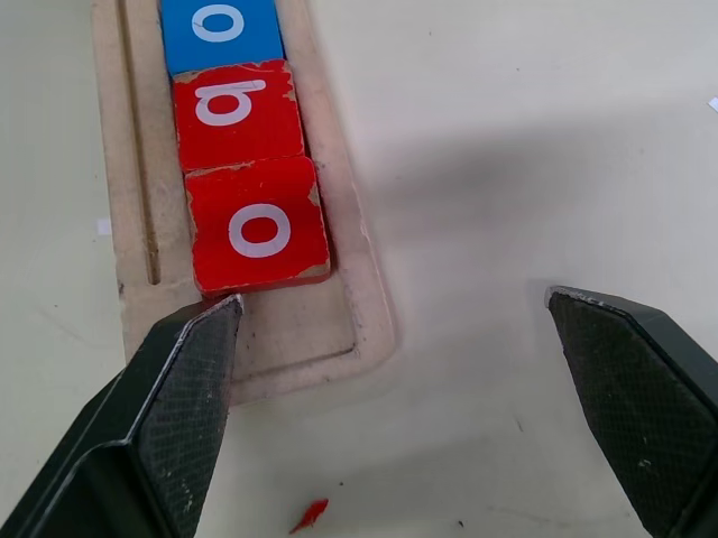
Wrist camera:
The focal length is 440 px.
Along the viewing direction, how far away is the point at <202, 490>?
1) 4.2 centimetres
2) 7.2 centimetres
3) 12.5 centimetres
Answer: 2
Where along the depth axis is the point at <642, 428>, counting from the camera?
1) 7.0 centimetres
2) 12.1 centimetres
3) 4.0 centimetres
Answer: 1
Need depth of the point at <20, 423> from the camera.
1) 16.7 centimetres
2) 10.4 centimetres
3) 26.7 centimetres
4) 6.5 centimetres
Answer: 2
